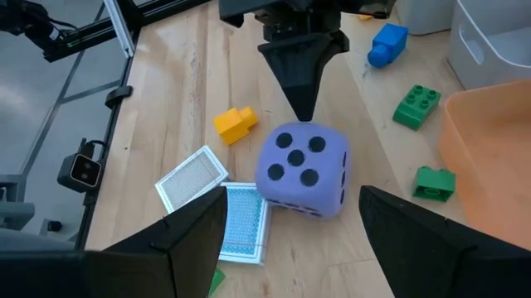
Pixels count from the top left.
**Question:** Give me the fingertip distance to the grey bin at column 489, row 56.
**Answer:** Around 27.2 centimeters.

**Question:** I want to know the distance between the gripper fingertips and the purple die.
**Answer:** Around 13.7 centimeters.

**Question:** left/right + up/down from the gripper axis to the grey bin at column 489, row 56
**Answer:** Right by 20.3 centimeters / up by 5.1 centimeters.

